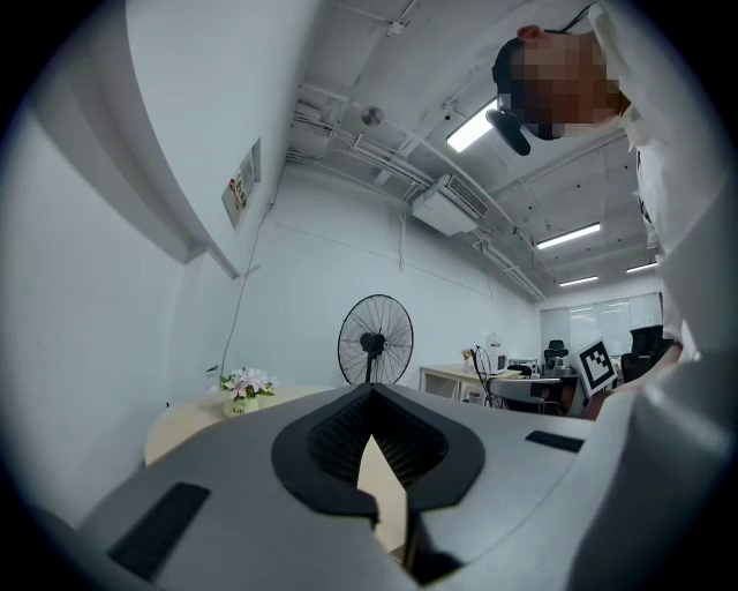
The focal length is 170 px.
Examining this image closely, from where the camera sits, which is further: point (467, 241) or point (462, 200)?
point (467, 241)

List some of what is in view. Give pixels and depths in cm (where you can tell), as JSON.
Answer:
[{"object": "tabletop", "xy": [185, 420]}, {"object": "flower pot", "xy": [246, 386], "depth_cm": 45.0}]

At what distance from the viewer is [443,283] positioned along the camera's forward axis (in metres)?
2.76

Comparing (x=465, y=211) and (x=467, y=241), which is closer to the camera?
(x=465, y=211)

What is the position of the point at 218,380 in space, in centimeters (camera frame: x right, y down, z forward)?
(-122.3, 67.1, 105.0)

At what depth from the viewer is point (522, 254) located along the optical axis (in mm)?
3723

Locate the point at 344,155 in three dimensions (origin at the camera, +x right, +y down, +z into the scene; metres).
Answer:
(-0.352, -1.871, 1.909)

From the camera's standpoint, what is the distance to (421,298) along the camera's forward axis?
2468 mm

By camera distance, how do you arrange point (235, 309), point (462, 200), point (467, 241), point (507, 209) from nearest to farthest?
point (235, 309) → point (462, 200) → point (507, 209) → point (467, 241)

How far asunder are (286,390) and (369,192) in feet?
8.42

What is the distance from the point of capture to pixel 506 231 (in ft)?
10.08

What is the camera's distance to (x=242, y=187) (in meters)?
0.96

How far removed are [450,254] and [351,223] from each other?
6.315 feet

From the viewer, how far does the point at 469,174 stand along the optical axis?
209.4 centimetres

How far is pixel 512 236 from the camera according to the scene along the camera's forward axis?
10.421ft

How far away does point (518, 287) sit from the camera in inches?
179.26

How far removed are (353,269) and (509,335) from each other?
4362 mm

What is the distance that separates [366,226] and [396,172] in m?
0.85
